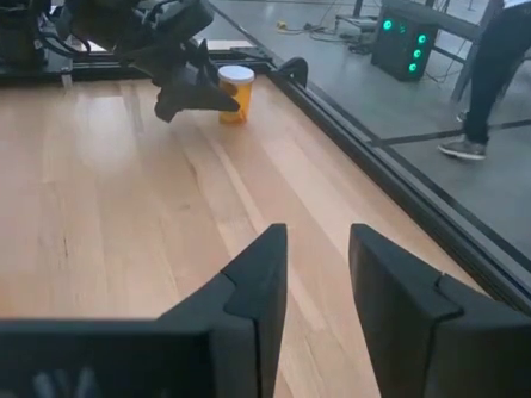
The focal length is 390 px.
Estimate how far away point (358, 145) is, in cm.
47.2
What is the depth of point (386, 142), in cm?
245.2
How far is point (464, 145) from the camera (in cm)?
253.0
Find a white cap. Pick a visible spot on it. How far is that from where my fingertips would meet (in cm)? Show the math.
Where the fingertips would meet: pixel (321, 247), depth ~ 10.9 cm
White cap: pixel (239, 75), depth ~ 49.3 cm
Ahead = object depth - fingertip depth = 49.3 - 10.9 = 38.4 cm
Right of the fingertips ~ -6.7 cm
Down from the fingertips ~ -15.4 cm
Total distance = sqrt(ahead**2 + right**2 + down**2) = sqrt(38.4**2 + (-6.7)**2 + (-15.4)**2) = 41.9 cm
